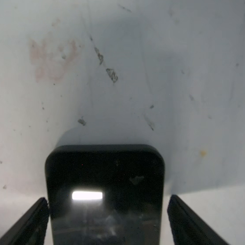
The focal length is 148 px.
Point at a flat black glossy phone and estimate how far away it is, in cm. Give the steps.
Location: (105, 171)
Edge pixels: (47, 194), (162, 194)
Apparent span = 162 − 47 = 115 px
Physical span ≈ 7.3 cm
Depth = focal length × physical span / apparent span = 148 × 7.3 / 115 = 9.4 cm
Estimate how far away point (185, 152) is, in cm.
9.8
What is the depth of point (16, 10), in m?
0.082
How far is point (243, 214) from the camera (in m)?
0.106
